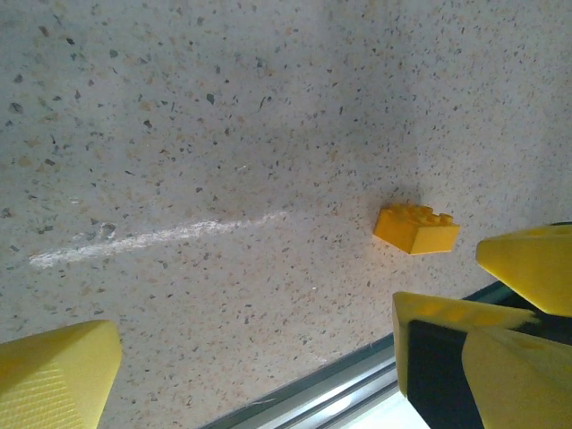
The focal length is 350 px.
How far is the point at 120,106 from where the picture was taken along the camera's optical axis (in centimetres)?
12.9

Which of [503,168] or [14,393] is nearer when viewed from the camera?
[14,393]

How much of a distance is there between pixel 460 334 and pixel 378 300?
0.549 ft

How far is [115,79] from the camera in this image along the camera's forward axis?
0.124 meters

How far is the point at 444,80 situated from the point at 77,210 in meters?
0.220

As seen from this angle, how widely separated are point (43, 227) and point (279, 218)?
0.106 metres

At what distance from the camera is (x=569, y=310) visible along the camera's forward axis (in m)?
0.165

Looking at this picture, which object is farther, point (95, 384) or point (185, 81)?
point (185, 81)

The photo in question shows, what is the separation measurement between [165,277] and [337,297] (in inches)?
4.92

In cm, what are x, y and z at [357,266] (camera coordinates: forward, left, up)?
(24.2, -5.0, -3.6)

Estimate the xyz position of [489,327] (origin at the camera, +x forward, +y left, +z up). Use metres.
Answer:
(0.085, -0.050, -0.028)

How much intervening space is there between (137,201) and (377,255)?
169 millimetres

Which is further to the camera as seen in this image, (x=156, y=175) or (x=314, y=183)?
(x=314, y=183)

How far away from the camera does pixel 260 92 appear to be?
0.515 ft

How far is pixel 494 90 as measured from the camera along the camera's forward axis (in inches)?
10.11

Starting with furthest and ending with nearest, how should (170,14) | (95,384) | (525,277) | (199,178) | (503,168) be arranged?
(503,168)
(525,277)
(199,178)
(170,14)
(95,384)

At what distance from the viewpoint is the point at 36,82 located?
0.113m

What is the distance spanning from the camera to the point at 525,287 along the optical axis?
7.03 inches

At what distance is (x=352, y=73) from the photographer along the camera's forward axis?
0.593 ft

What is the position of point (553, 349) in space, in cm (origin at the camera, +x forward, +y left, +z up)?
(7.4, -5.7, -2.9)

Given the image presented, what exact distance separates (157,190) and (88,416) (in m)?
0.088

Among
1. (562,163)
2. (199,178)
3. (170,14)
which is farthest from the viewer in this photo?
(562,163)

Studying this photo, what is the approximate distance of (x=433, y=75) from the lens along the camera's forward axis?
8.46 inches
